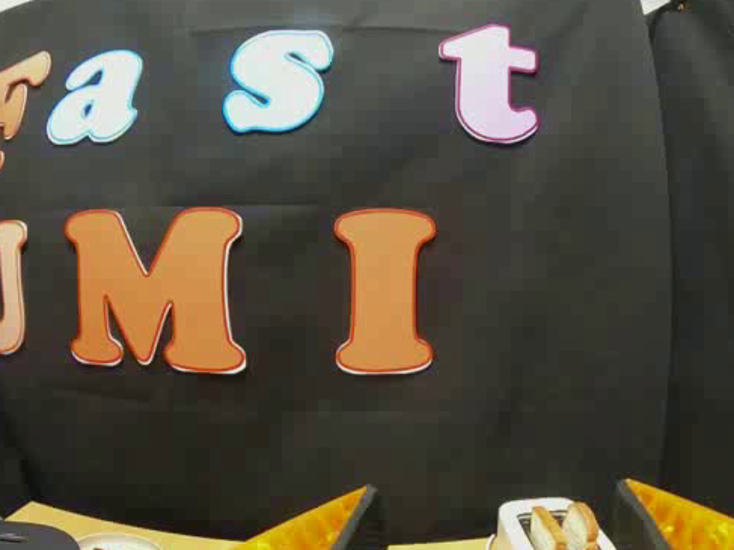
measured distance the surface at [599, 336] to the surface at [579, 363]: 6.9 centimeters.
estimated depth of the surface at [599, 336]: 80.7 centimeters.
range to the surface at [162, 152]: 82.5 centimeters.
